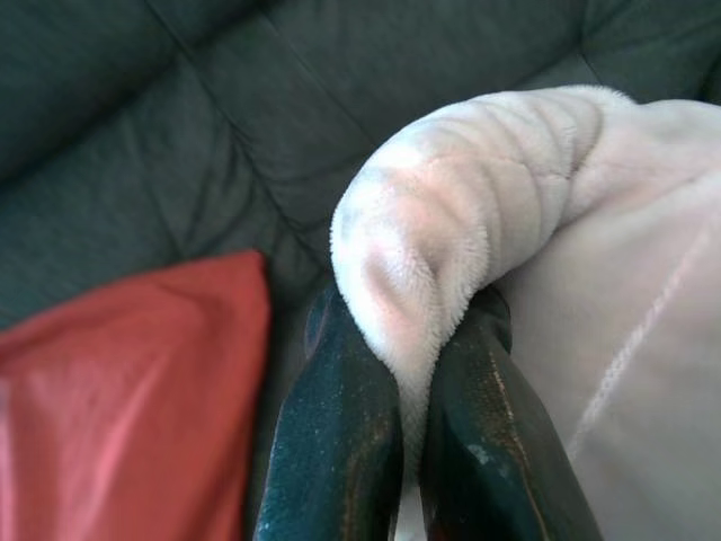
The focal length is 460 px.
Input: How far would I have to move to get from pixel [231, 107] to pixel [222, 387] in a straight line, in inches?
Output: Close to 12.2 inches.
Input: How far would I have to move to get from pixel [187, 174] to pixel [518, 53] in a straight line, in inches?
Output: Close to 15.3 inches.
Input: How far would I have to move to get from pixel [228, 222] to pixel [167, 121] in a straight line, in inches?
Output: Close to 5.3 inches.
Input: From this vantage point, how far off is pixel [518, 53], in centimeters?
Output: About 45.6 centimeters from the camera.
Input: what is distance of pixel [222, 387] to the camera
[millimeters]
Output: It's about 485 millimeters away.
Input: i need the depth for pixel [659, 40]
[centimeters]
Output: Roughly 44.7 centimeters from the viewpoint.
